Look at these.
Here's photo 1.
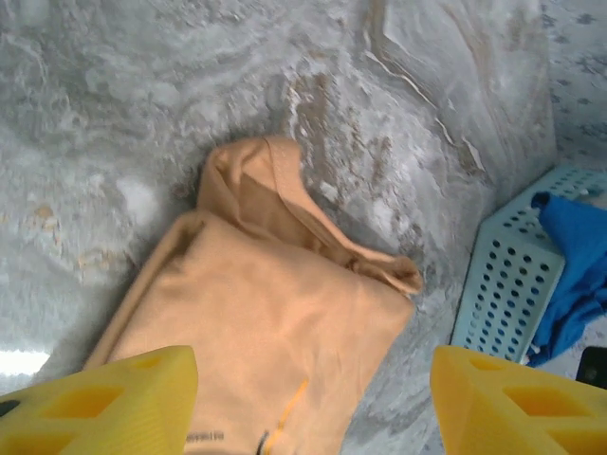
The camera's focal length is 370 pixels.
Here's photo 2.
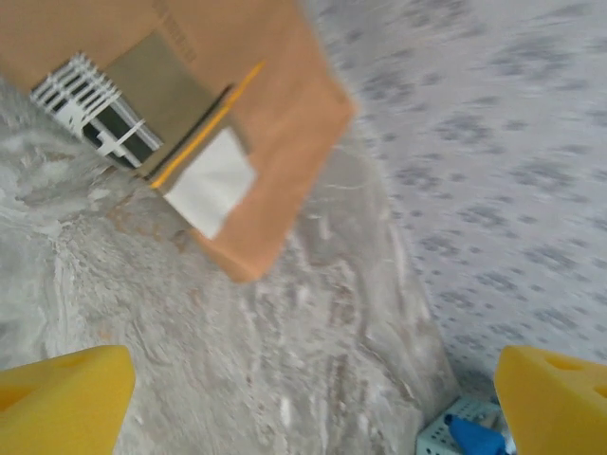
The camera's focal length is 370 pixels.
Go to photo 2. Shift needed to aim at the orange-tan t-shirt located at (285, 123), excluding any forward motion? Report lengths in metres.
0.021 m left / 0.022 m up
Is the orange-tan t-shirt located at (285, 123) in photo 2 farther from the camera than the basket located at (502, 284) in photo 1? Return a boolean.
False
